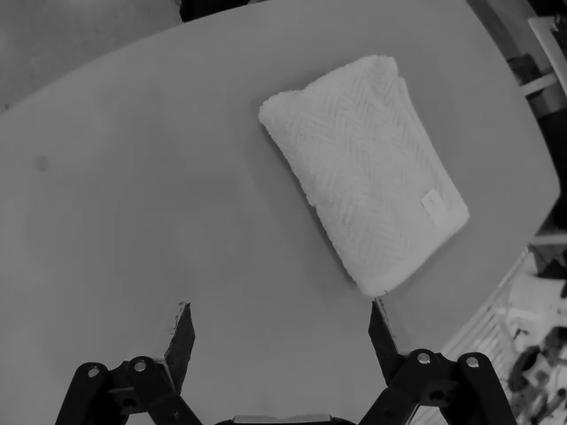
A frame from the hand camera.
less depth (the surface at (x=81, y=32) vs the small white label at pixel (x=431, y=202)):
the small white label at pixel (x=431, y=202)
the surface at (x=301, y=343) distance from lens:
367 mm
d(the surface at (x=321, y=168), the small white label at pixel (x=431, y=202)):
157 mm
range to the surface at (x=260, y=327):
355 mm
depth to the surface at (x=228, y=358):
339 mm
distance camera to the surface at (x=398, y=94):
377 mm
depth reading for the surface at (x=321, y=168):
339 mm
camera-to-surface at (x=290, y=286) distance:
371 mm
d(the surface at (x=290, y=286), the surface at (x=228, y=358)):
111 mm
